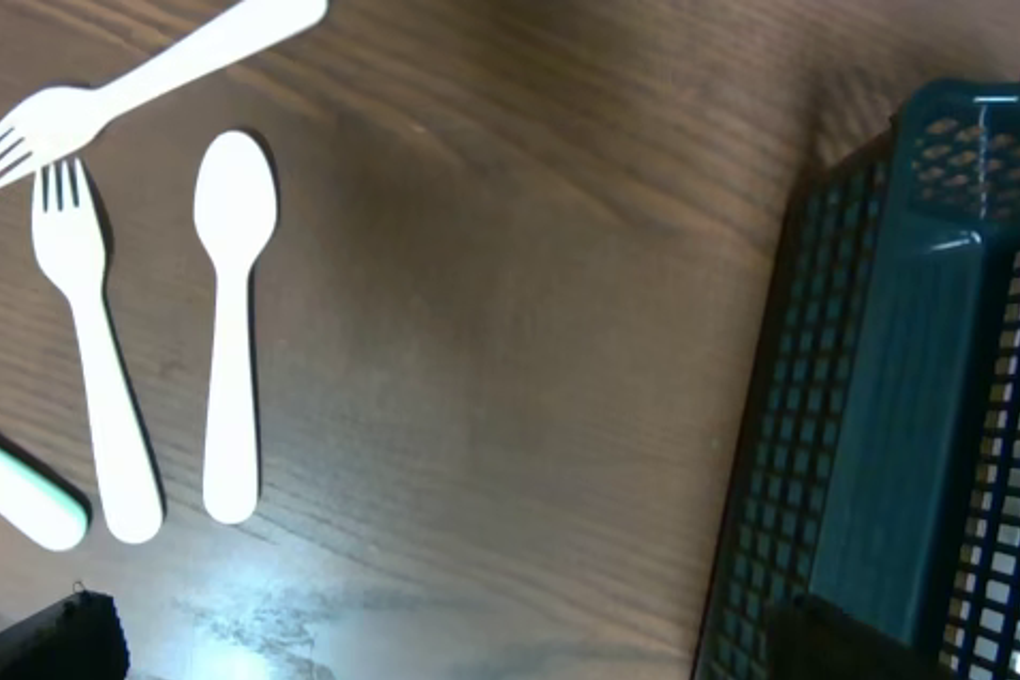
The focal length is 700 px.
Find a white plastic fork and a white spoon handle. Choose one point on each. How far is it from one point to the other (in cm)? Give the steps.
White plastic fork: pixel (69, 238), depth ≈ 28.6 cm
White spoon handle: pixel (229, 430), depth ≈ 29.7 cm
Difference across the image ≈ 10.2 cm
Depth difference = 29.7 − 28.6 = 1.1 cm
Straight-line distance = √(difference across the image² + depth difference²) = √(10.2² + 1.1²) = 10.3 cm
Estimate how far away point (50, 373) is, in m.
0.289
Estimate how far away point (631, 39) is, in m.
0.314
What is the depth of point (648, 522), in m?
0.316
